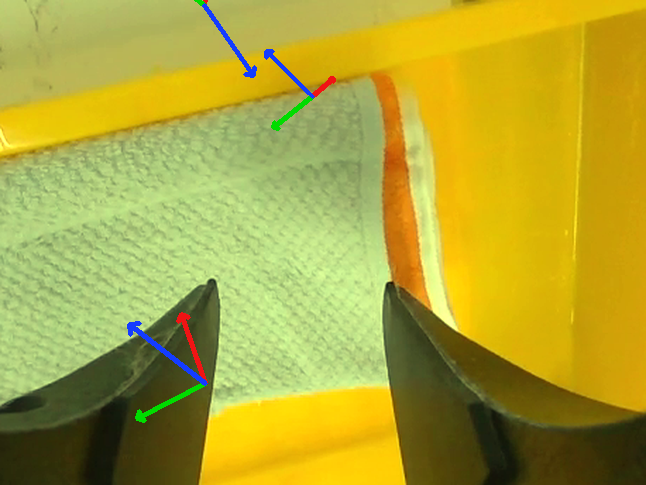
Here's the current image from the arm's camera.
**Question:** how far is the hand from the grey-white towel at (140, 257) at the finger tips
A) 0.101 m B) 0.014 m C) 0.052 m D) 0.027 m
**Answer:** C)

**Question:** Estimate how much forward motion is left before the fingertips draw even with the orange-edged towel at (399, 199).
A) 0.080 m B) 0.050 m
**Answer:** B)

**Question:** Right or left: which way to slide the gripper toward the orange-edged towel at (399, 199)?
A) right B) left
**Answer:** A)

